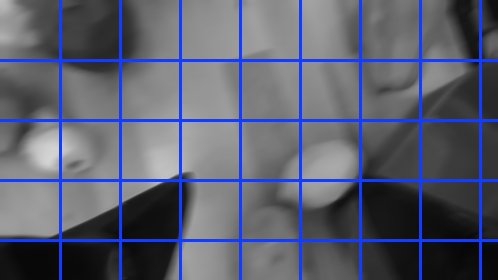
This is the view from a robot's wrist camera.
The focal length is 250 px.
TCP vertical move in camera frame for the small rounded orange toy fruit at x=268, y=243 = down
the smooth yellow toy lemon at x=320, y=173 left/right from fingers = 4.1 centimeters to the right
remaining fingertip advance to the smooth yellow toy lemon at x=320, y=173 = 7.2 centimeters
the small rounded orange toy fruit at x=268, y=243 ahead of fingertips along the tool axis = 4.3 centimeters
